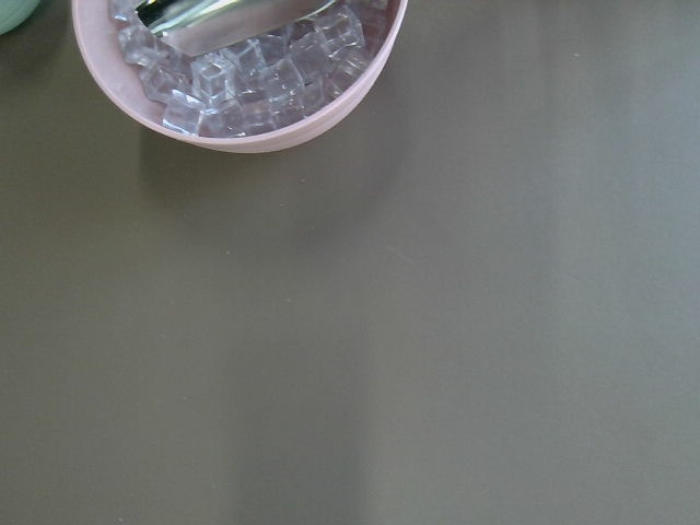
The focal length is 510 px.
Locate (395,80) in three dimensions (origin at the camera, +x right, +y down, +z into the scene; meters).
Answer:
(0.032, -0.133, 0.373)

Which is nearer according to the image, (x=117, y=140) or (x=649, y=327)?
(x=649, y=327)

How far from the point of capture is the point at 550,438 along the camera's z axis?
1.100ft

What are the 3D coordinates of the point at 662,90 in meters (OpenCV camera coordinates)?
(0.218, -0.120, 0.353)

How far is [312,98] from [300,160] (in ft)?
0.205

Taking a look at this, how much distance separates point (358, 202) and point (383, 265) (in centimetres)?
4.9

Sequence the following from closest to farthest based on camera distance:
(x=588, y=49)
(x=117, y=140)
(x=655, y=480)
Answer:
(x=655, y=480) < (x=588, y=49) < (x=117, y=140)

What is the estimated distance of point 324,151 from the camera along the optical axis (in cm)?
37.3

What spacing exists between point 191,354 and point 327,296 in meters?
0.107

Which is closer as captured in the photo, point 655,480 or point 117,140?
point 655,480

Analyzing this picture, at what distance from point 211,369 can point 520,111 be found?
0.945 feet

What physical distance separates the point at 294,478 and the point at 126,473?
12.2 cm

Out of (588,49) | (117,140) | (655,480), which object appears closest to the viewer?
(655,480)

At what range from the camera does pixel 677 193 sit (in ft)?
1.131

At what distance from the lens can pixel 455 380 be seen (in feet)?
1.134

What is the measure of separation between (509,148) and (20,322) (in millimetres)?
384

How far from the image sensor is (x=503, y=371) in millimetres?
343

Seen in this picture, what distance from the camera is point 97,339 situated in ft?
1.226

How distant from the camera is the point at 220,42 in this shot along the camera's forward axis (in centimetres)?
31.9

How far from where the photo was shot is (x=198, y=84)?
0.328m

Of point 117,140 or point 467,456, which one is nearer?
point 467,456

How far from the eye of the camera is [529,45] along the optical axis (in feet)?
1.201

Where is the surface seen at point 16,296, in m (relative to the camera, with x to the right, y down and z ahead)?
(-0.254, 0.027, 0.384)
